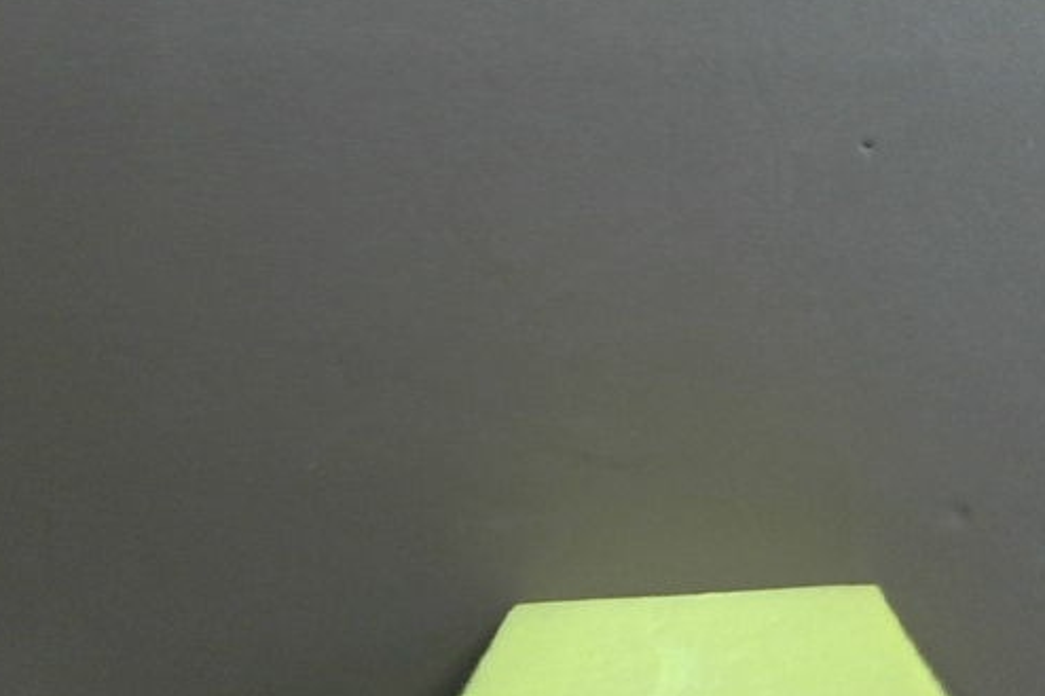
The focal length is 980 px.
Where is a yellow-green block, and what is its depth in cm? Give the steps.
Position in the image: (804, 665)
Opposite edges: (479, 667), (927, 667)
Apparent size = 927 - 479 = 448 px
Physical size: about 6.1 cm
Depth = focal length * physical size / apparent size = 980 * 6.1 / 448 = 13.3 cm
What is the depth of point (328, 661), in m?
0.169
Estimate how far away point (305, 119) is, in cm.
17.7
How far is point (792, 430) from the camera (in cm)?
17.0
